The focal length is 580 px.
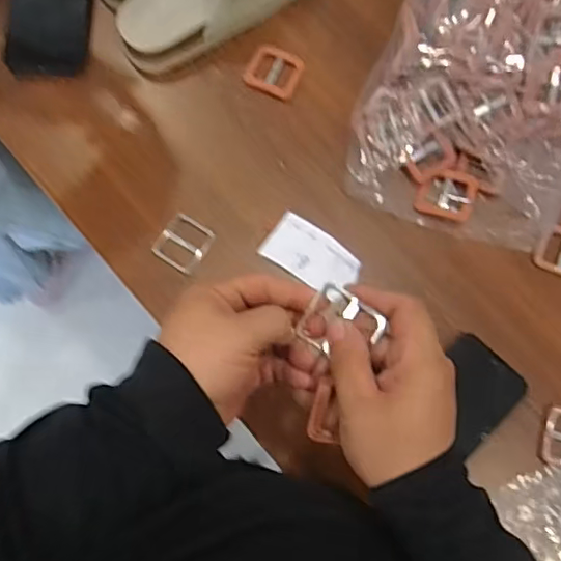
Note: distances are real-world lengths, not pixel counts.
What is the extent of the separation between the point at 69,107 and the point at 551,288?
49.2 cm

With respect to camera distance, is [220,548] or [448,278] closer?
[220,548]

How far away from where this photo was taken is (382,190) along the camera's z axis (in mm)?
558

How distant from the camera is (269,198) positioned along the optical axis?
22.28 inches

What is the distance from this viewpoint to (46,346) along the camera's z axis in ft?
4.127

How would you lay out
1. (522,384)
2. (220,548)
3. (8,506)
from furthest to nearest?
(522,384) > (220,548) > (8,506)

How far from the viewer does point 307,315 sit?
1.202ft

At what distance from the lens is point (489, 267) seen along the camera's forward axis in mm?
541

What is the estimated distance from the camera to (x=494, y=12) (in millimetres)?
530

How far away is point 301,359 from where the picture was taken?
1.174 feet

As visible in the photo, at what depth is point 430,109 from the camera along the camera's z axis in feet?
1.835

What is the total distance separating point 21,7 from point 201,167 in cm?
24.1

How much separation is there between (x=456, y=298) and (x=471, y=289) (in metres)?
0.015

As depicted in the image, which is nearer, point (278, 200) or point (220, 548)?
point (220, 548)

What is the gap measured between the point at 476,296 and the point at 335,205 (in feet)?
0.512

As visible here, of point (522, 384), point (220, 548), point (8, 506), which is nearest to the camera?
point (8, 506)

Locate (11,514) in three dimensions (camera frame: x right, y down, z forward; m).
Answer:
(-0.132, 0.117, 0.274)

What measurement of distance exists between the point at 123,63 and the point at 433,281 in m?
0.371

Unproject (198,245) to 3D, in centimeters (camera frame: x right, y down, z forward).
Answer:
(-7.7, -3.0, 54.6)

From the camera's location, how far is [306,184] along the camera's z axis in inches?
22.41

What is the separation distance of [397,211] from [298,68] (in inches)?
6.79

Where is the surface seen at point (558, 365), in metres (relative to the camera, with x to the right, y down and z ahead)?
(0.254, 0.081, 0.530)
